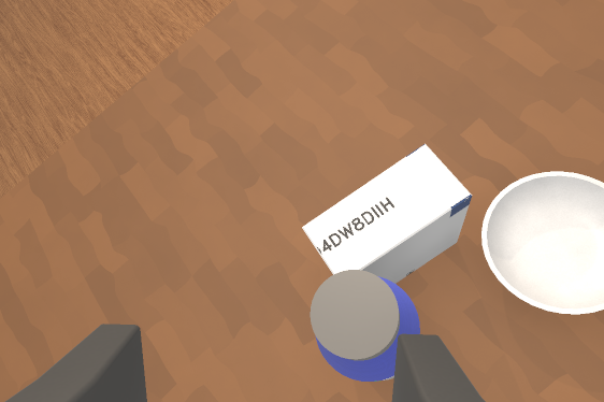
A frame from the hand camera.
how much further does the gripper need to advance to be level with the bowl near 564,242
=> About 16.2 centimeters
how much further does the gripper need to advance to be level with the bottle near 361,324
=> About 3.9 centimeters
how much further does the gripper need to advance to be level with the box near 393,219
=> About 11.5 centimeters
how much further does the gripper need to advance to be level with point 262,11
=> About 33.2 centimeters
